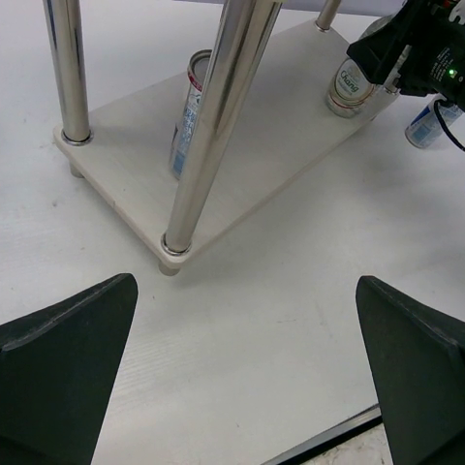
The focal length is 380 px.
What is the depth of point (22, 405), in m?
0.08
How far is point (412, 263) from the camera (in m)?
0.55
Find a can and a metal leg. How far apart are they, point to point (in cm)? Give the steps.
Can: at (199, 63), depth ≈ 31.4 cm
Metal leg: at (63, 15), depth ≈ 26.9 cm
Difference in the image plane ≈ 9.2 cm
Depth difference = 31.4 - 26.9 = 4.5 cm
Total distance = √(difference in the image plane² + depth difference²) = √(9.2² + 4.5²) = 10.2 cm
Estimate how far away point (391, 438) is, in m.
0.11
